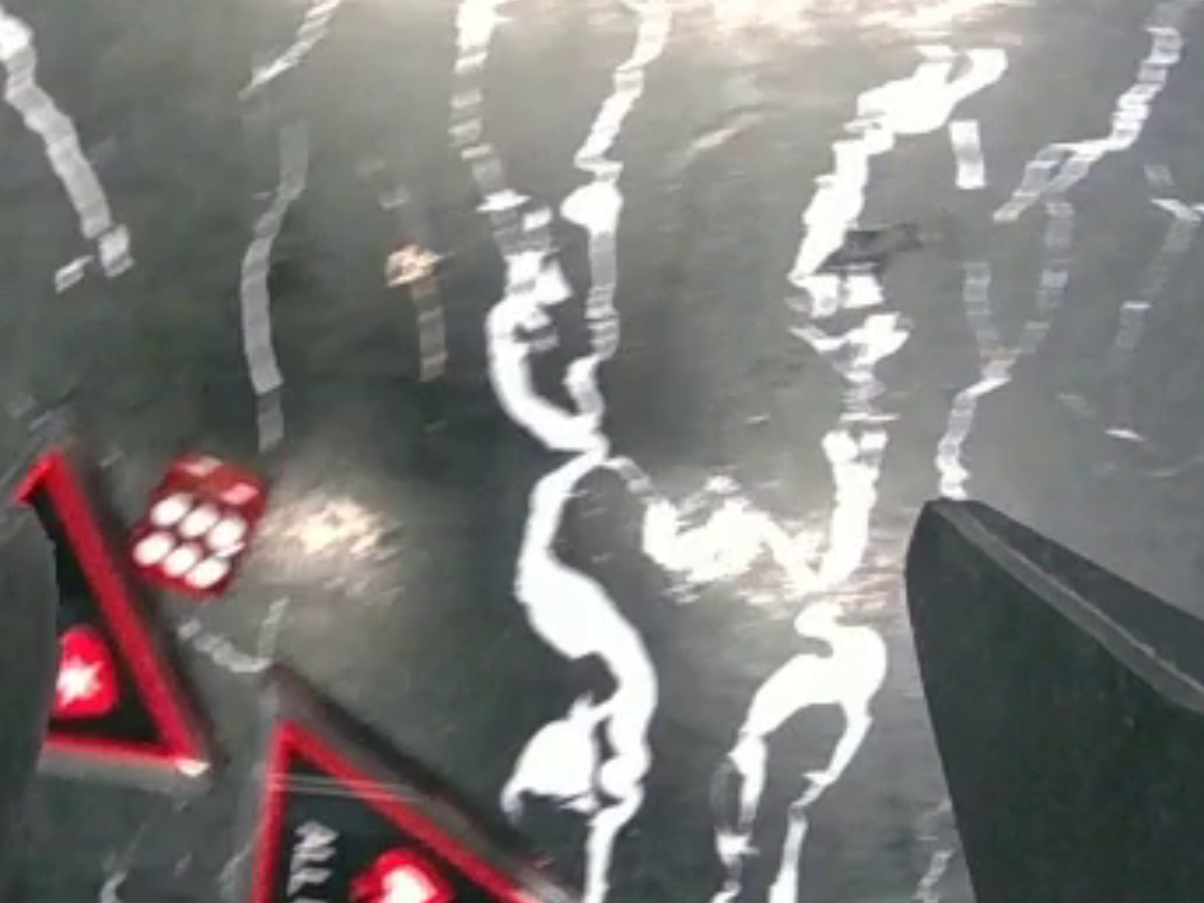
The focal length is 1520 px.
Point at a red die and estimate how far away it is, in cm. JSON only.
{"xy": [211, 498], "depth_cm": 24.6}
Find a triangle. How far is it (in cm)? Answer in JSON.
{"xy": [386, 883], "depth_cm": 26.1}
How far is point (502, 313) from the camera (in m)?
0.257
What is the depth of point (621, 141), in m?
0.254
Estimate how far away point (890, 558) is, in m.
0.264
